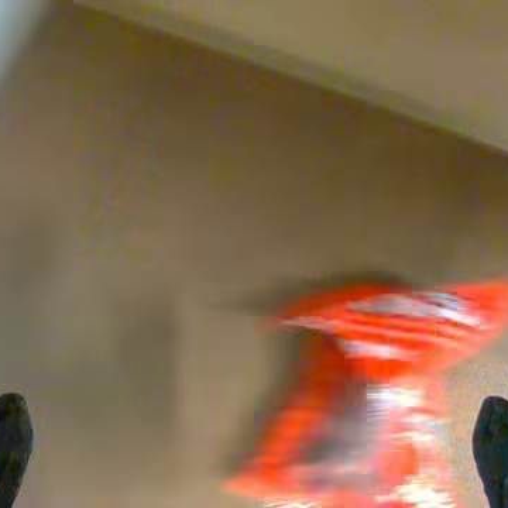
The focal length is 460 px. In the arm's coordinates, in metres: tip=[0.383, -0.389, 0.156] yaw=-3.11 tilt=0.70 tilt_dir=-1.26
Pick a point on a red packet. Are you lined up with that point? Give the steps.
Red packet: at (380, 381)
Spot straight below the gripper: (317, 386)
Offset right in the image ≈ 0.033 m
Offset up in the image ≈ 0.003 m
Image right, in the arm's axes = (cos(yaw), sin(yaw)) = (cos(-3.11), sin(-3.11)) = (-1.000, -0.032)
Image up, in the arm's axes = (-sin(yaw), cos(yaw)) = (0.032, -1.000)
Move = offset right * image right + offset up * image up = 0.033 * (-1.000, -0.032) + 0.003 * (0.032, -1.000) = (-0.033, -0.004) m
Goal = tip + move = (0.383, -0.389) + (-0.033, -0.004) = (0.350, -0.393) m
Distance to move = sqrt((-0.033)^2 + (-0.004)^2) = 0.033 m
Lined up (within 0.02 m)? 0.033 >= 0.02, so no
